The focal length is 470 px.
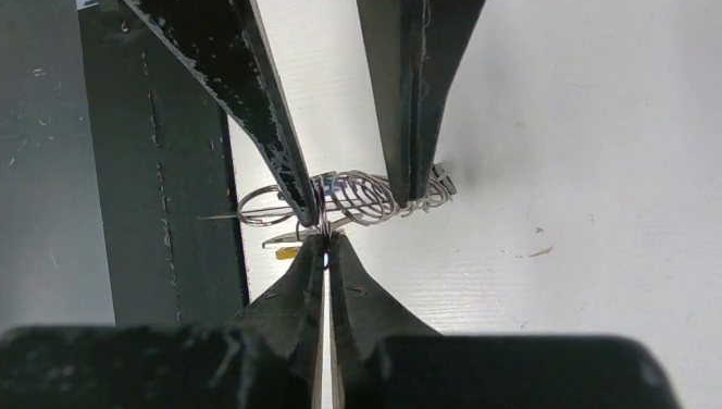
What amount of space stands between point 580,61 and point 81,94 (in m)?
0.417

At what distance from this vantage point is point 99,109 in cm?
40.6

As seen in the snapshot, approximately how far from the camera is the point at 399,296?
1.217 ft

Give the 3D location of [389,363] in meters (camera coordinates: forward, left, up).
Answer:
(0.032, -0.002, -0.011)

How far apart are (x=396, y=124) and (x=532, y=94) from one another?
266mm

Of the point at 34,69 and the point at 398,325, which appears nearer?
the point at 398,325

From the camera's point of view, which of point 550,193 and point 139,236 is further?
point 139,236

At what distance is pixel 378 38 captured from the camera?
10.3cm

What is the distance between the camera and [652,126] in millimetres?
333

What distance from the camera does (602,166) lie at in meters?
0.340

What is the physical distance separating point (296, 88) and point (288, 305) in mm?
310

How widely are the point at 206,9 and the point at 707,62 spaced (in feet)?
1.193

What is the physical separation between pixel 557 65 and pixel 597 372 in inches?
13.75

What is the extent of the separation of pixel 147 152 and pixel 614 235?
0.378 m

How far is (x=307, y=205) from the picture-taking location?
0.127 meters

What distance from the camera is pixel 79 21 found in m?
0.403

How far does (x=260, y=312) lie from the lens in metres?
0.085

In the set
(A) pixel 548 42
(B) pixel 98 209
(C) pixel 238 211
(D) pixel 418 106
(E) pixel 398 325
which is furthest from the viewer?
(B) pixel 98 209

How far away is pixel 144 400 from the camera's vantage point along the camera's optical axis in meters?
0.030

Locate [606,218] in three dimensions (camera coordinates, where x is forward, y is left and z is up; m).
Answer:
(0.342, -0.173, -0.009)

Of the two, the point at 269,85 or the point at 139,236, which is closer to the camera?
the point at 269,85

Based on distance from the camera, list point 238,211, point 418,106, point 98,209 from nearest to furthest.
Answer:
point 418,106
point 238,211
point 98,209

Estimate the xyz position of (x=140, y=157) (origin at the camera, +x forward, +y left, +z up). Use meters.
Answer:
(0.402, 0.196, 0.042)
